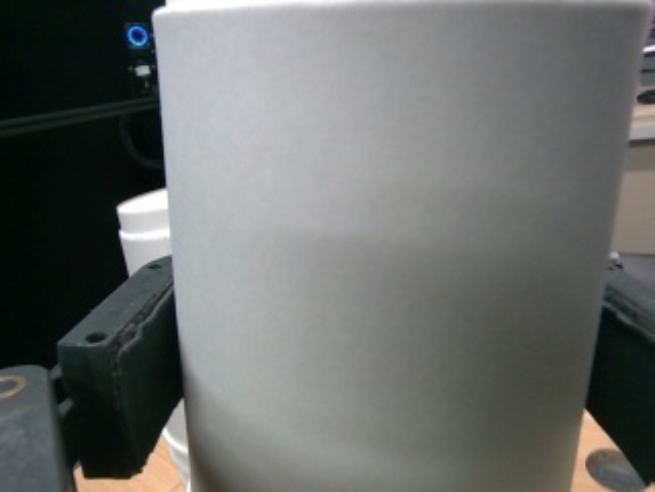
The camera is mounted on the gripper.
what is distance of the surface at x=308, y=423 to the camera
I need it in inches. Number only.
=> 2.4
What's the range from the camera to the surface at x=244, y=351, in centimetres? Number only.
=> 6.3
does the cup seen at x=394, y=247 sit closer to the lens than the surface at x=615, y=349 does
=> Yes.
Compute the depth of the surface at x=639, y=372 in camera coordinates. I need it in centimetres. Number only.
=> 6.8
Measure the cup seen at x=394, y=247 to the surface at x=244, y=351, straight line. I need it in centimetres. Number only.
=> 2.6
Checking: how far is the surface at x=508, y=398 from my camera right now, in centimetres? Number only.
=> 6.0
